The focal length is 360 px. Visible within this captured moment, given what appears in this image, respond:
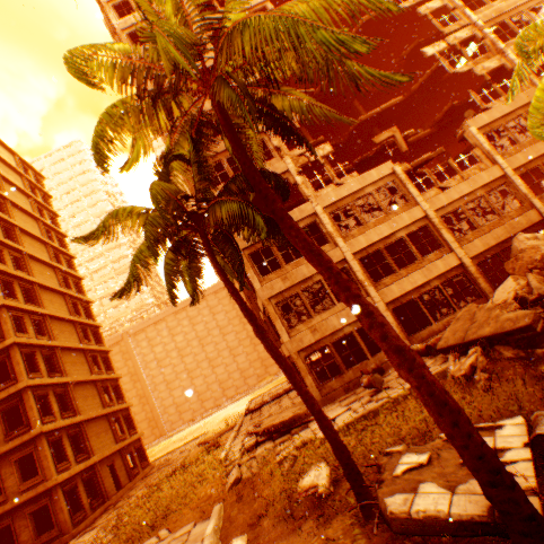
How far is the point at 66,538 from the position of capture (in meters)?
20.3

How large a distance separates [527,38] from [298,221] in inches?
460

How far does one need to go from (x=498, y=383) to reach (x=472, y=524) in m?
6.17

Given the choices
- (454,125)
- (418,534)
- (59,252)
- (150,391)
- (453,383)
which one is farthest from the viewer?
(150,391)

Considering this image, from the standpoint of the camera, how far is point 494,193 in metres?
29.4

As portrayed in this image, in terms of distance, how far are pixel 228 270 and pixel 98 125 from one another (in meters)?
4.70

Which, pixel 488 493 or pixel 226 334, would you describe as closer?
pixel 488 493

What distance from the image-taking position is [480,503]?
5.74 m

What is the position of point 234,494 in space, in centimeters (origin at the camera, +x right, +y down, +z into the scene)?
(-149, 834, 1386)

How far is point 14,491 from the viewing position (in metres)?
21.2

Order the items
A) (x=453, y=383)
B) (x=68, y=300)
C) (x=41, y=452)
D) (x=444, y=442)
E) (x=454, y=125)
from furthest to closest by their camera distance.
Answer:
(x=68, y=300)
(x=454, y=125)
(x=41, y=452)
(x=453, y=383)
(x=444, y=442)

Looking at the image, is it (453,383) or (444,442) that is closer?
(444,442)

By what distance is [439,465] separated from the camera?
288 inches

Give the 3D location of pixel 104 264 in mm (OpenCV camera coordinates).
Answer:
(-36361, -1619, 74813)

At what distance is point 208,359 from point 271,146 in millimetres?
47523

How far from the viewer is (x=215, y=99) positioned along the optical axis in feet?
28.0

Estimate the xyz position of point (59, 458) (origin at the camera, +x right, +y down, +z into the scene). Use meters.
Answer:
(-15.89, 13.87, 26.08)

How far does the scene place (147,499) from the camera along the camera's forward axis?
17077 mm

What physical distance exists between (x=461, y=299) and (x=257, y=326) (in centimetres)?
2325

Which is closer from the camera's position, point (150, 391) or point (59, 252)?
point (59, 252)

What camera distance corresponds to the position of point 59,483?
21.5 meters

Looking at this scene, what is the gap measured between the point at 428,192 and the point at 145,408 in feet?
184

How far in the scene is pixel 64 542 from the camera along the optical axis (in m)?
20.3
